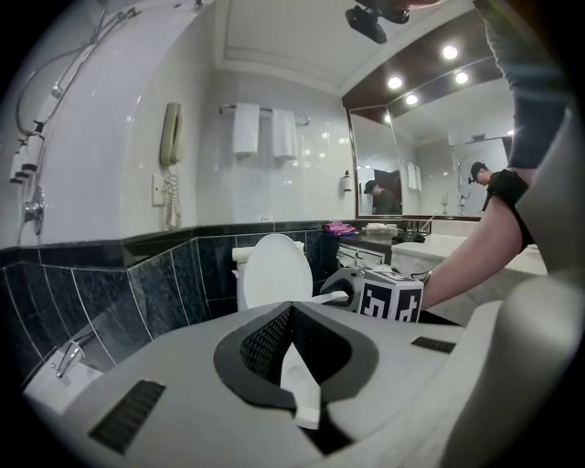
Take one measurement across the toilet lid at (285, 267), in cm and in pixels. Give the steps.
Actual size ~ 32.2 cm
Opposite edges: (245, 273), (308, 264)
Size in pixels = sqrt((308 - 245)**2 + (273 - 264)**2) = 64 px
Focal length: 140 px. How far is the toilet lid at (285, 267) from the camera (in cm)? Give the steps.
Depth = focal length * actual size / size in pixels = 140 * 32.2 / 64 = 70.4 cm
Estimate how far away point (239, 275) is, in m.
0.672
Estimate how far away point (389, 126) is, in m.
0.908
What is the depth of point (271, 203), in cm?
84.5
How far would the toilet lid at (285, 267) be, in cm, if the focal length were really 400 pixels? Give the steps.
Depth = focal length * actual size / size in pixels = 400 * 32.2 / 64 = 201.3 cm
